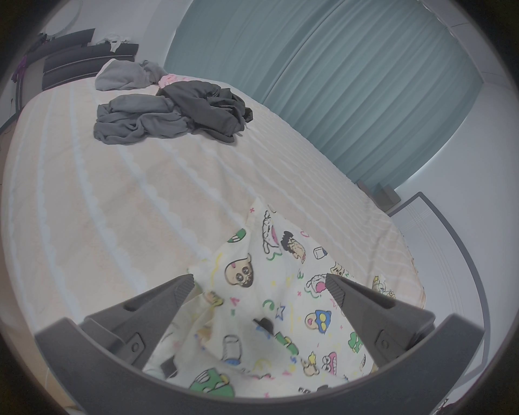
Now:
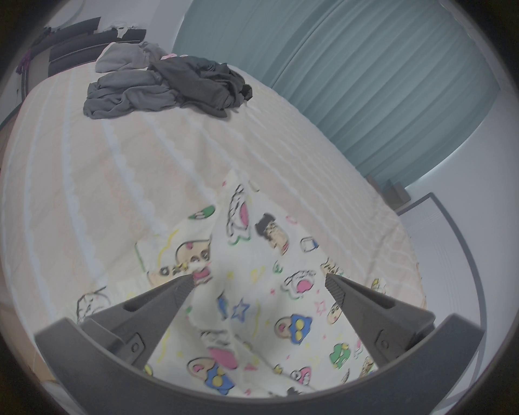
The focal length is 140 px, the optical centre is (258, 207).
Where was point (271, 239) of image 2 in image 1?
[293, 252]
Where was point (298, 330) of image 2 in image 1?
[322, 322]
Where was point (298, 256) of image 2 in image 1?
[313, 263]
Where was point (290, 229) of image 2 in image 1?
[304, 242]
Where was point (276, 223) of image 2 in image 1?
[294, 238]
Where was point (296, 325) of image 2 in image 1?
[320, 318]
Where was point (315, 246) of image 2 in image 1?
[325, 254]
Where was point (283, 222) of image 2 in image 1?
[299, 237]
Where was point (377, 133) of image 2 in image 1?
[364, 140]
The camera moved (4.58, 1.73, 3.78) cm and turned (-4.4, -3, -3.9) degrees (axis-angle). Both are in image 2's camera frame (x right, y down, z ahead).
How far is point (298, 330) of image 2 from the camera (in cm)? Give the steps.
Same point in image 1: (322, 322)
Lens distortion: too large to triangulate
Depth by eye ~ 14.3 cm
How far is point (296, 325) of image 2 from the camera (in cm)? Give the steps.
Same point in image 1: (320, 318)
Lens distortion: too large to triangulate
Depth by eye ~ 14.6 cm
